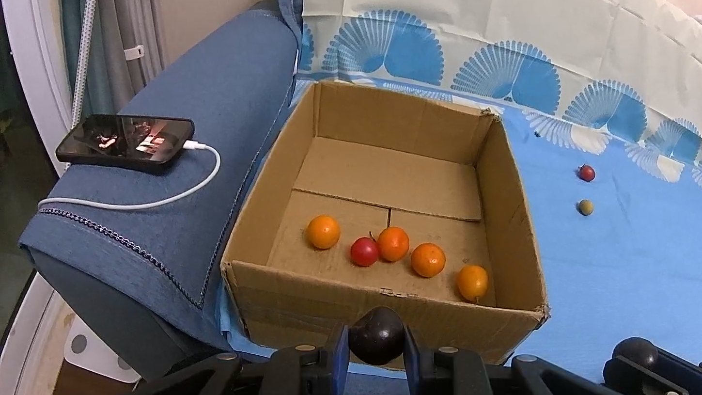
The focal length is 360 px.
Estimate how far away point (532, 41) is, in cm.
67.1
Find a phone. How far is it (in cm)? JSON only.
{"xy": [141, 143], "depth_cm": 29.3}
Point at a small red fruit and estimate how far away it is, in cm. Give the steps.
Pixel: (364, 252)
Edge pixels: (364, 236), (364, 266)
Size in pixels = 266 − 236 = 30 px
Physical size ≈ 3.4 cm
Depth = focal length × physical size / size in pixels = 360 × 3.4 / 30 = 40.8 cm
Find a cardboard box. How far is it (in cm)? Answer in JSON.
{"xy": [372, 158], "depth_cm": 54.3}
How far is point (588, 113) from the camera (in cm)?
76.6
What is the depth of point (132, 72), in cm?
64.6
